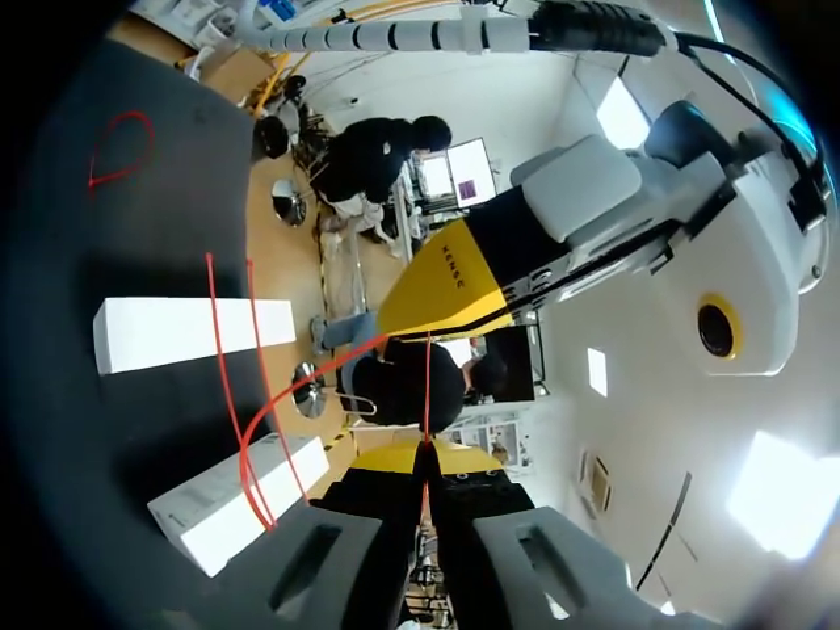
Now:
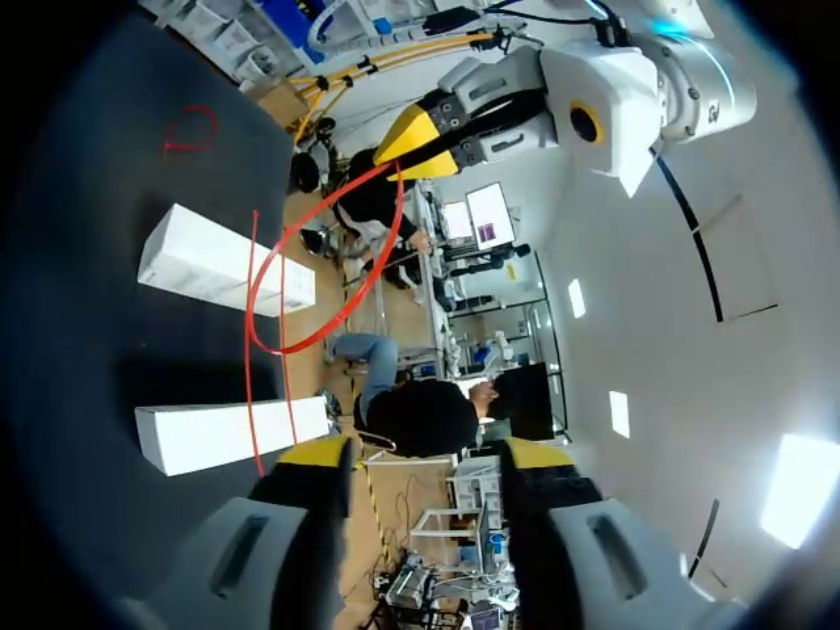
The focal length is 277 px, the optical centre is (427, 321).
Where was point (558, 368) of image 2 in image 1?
[535, 319]
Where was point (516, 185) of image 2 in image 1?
[498, 138]
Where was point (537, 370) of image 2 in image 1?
[517, 331]
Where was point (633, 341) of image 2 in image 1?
[613, 304]
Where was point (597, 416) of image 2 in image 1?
[575, 372]
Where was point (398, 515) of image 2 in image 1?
hidden
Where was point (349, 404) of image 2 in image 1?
[331, 373]
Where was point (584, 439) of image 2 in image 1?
[562, 391]
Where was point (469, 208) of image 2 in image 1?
[449, 163]
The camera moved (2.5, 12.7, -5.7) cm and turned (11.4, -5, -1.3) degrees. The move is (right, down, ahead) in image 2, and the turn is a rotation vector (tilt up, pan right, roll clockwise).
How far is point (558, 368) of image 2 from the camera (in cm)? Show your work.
Match in image 1: (535, 319)
Lens distortion: too large to triangulate
Estimated depth ≈ 530.2 cm
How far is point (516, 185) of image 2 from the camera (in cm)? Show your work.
Match in image 1: (498, 138)
Lens distortion: too large to triangulate
Estimated depth ≈ 347.1 cm
